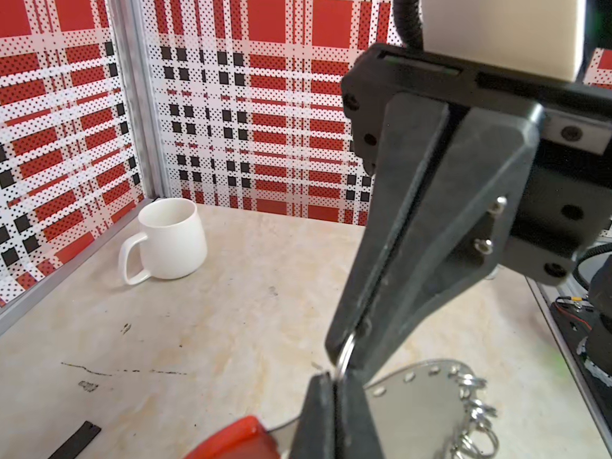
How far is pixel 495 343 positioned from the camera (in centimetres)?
46.9

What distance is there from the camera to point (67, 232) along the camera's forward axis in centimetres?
63.3

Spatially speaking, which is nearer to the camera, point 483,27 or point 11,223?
point 483,27

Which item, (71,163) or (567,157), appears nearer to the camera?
(567,157)

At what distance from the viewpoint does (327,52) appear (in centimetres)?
60.0

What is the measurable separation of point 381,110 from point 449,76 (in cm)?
2.6

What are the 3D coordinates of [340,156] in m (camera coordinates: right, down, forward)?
(0.072, -0.138, 0.694)

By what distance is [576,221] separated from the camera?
117 millimetres

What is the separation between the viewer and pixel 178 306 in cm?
52.2

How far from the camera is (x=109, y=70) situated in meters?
0.641

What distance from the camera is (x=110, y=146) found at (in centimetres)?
68.2

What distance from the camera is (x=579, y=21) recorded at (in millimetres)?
85

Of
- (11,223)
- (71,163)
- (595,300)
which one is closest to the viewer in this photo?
(595,300)

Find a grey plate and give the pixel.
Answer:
(413, 405)

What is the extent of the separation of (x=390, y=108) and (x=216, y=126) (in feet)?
2.154

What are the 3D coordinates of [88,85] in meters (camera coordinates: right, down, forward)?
(-0.360, -0.227, 0.607)

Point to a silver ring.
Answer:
(346, 354)

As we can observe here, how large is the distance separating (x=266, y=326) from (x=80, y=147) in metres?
0.428

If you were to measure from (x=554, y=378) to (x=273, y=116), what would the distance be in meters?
0.578
